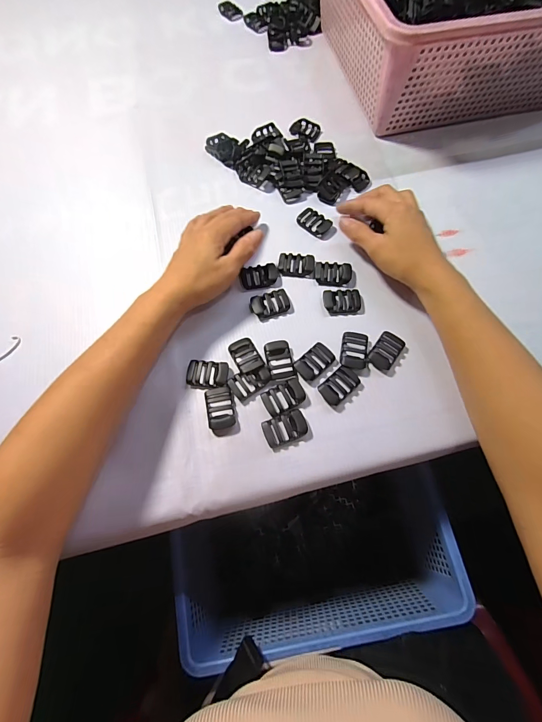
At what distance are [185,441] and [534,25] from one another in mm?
551

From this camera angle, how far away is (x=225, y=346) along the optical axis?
13.31 inches

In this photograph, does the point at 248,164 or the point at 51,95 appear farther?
the point at 51,95

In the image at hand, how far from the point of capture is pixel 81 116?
0.448 metres

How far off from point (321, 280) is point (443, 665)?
1.256 feet

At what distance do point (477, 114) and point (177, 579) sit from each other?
0.687 metres

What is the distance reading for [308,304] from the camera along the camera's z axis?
1.166 ft

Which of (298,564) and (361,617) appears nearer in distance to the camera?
(361,617)

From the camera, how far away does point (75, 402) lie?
0.242m

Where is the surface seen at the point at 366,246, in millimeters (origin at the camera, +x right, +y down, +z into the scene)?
(96, -114, 340)

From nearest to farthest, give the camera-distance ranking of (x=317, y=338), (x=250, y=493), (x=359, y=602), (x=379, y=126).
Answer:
(x=250, y=493) → (x=317, y=338) → (x=359, y=602) → (x=379, y=126)

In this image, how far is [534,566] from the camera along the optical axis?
232 mm

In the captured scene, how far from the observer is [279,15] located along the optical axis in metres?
0.526

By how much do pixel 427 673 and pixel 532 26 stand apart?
647mm

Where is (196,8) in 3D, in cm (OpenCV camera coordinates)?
(-12.1, -57.3, 55.4)

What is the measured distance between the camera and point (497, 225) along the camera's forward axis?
1.404ft

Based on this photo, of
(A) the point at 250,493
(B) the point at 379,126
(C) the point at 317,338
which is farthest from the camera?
(B) the point at 379,126

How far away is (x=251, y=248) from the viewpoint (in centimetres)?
33.8

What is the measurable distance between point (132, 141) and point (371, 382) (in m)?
0.422

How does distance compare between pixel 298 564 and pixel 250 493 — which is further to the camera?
pixel 298 564

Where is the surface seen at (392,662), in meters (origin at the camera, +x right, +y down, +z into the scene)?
(0.113, 0.281, 0.318)

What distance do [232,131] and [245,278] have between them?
22.4 centimetres

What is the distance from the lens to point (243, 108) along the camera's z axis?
18.27 inches
